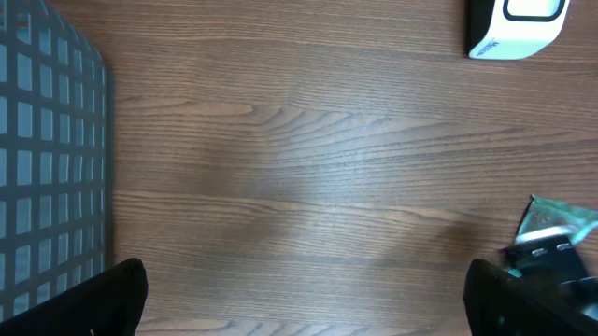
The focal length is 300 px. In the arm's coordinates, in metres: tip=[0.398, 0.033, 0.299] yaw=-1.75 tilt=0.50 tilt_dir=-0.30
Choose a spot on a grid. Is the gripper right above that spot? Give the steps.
Grid: pixel (54, 162)
Where the gripper would land: (284, 203)
Gap right in the image ≈ -0.202 m
Gap up in the image ≈ 0.043 m
Image right, in the arm's axes = (cos(yaw), sin(yaw)) = (cos(-1.75), sin(-1.75)) = (-0.178, -0.984)
Image up, in the arm's axes = (-sin(yaw), cos(yaw)) = (0.984, -0.178)
Move = gap right × image right + gap up × image up = -0.202 × (-0.178, -0.984) + 0.043 × (0.984, -0.178) = (0.078, 0.191) m
Goal = tip + move = (0.398, 0.033) + (0.078, 0.191) = (0.476, 0.224) m
Length of the move = √(0.078² + 0.191²) = 0.206 m
Lined up (within 0.02 m)? 0.206 ≥ 0.02, so no
